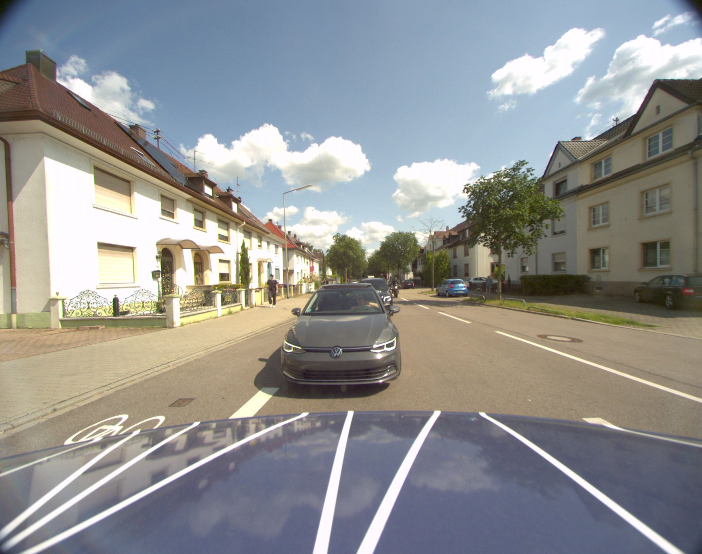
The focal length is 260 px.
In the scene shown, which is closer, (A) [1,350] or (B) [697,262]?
(A) [1,350]

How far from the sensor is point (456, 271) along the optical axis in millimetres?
43061

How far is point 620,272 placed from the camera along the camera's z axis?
1607 cm

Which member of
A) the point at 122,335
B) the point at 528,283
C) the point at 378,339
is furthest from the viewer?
the point at 528,283

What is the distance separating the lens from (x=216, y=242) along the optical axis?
17418mm

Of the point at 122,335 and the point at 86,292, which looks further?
the point at 86,292

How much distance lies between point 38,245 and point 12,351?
381 cm

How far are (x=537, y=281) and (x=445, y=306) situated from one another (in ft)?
28.7

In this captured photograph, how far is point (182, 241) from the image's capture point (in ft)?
46.0

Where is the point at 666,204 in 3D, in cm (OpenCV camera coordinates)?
(1691, -390, 1385)

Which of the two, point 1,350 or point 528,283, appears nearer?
point 1,350

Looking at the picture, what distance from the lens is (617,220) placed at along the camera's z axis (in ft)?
53.5

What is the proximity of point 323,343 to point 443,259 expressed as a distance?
121 feet

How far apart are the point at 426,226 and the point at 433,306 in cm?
1377

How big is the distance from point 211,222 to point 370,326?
16546mm

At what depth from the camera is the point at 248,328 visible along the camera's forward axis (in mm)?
8758

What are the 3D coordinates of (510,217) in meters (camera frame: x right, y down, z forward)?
(7.97, -2.96, 12.96)

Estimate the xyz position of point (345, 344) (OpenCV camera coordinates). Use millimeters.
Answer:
(-85, 914, 3421)

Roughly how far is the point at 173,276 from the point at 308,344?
44.1 feet

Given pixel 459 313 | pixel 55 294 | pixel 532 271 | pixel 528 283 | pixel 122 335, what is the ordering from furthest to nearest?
pixel 532 271
pixel 528 283
pixel 459 313
pixel 55 294
pixel 122 335

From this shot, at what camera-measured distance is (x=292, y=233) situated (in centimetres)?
5574

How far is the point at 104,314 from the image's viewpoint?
9.54m

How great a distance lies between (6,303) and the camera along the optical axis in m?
7.94
